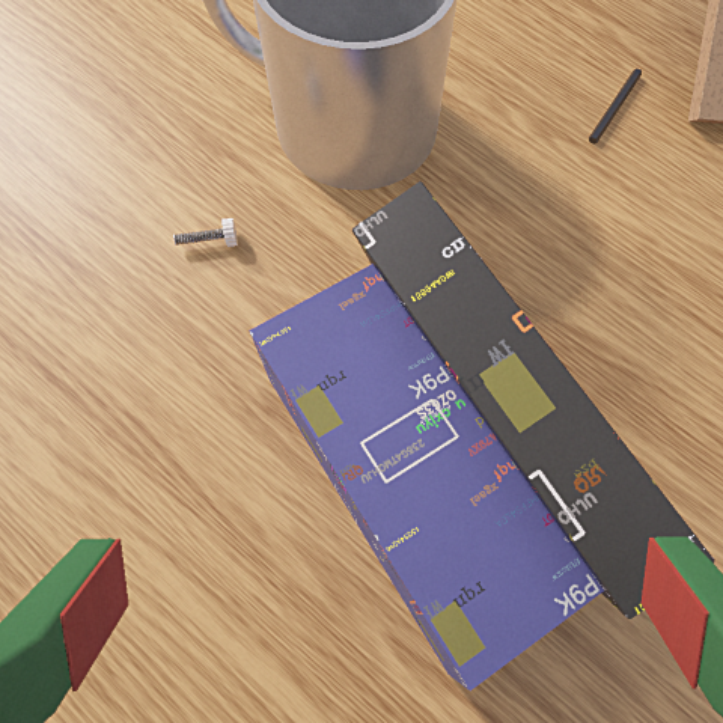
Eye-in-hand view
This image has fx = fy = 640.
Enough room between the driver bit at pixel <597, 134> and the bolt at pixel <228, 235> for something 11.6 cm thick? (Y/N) Y
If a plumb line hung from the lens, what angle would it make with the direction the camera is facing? 21 degrees
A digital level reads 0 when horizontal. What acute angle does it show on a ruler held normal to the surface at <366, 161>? 0 degrees
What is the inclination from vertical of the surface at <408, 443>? 90 degrees
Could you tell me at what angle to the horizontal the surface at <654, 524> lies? 15 degrees
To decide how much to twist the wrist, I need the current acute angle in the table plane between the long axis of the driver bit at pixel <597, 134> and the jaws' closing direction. 57 degrees
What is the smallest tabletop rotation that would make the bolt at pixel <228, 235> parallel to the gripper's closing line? 10 degrees
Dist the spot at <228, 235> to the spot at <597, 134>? 18.3 cm
